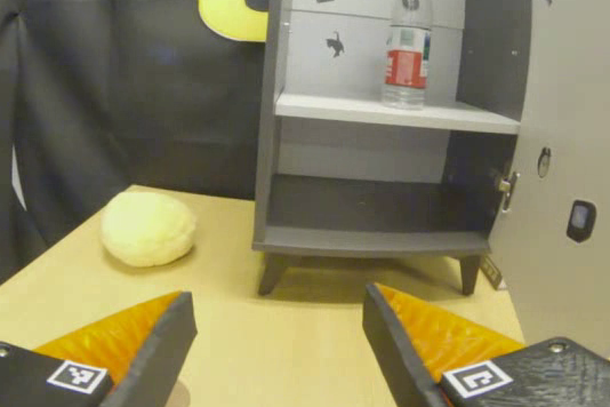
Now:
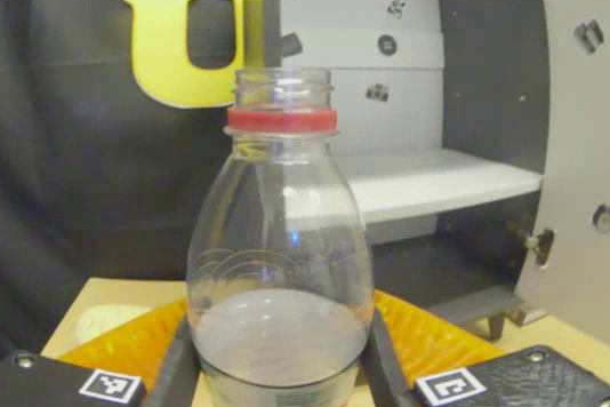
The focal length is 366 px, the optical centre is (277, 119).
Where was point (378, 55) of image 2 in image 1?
[403, 10]
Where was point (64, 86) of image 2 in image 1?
[139, 17]
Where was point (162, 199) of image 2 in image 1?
[205, 119]
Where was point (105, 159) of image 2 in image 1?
[163, 79]
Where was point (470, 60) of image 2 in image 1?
[483, 20]
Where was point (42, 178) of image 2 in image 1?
[109, 91]
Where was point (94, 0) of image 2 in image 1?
out of view
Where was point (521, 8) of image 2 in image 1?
out of view
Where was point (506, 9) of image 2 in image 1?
out of view
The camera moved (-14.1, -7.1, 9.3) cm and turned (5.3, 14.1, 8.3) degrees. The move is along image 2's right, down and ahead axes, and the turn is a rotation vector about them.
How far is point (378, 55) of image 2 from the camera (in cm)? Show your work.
Match in image 1: (403, 10)
Lens distortion: too large to triangulate
Depth by eye ≈ 63.0 cm
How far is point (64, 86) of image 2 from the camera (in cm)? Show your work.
Match in image 1: (139, 17)
Lens distortion: too large to triangulate
Depth by eye ≈ 65.7 cm
